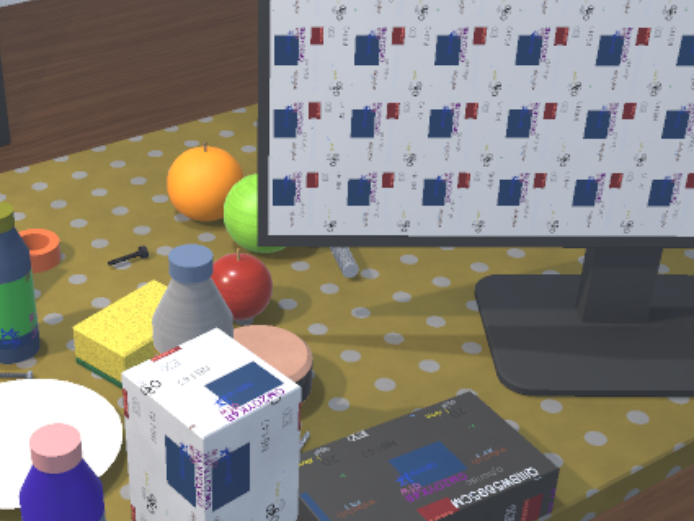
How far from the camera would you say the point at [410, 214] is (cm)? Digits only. 96
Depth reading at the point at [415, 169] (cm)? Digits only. 94
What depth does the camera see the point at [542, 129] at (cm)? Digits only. 93
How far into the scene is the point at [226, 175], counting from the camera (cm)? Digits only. 114
